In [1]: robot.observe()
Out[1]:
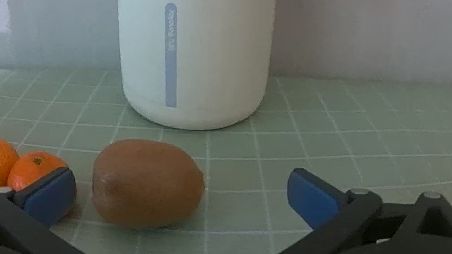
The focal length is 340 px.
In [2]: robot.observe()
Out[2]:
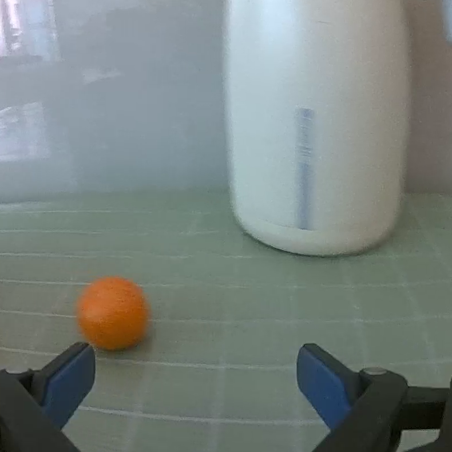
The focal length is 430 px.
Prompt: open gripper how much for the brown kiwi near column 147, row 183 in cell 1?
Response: Approximately 6.1 centimeters.

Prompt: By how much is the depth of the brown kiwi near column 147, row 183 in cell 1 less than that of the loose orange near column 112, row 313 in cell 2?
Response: 4.6 centimeters.

